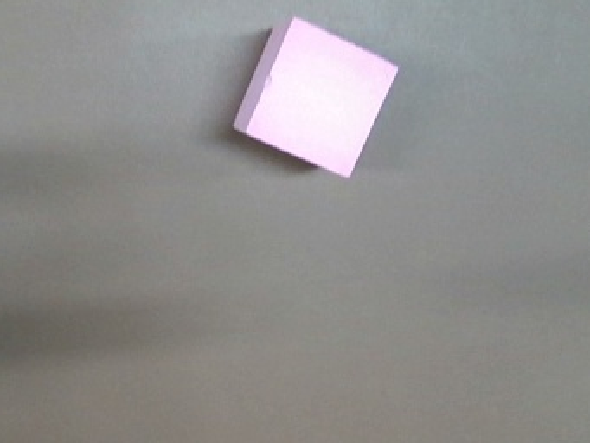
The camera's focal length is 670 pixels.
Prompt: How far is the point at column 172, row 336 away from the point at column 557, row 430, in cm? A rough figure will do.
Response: 27

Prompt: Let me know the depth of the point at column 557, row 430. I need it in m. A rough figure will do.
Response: 0.47

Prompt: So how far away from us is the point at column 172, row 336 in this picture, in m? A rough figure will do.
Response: 0.41

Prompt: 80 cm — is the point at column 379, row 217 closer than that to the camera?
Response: Yes

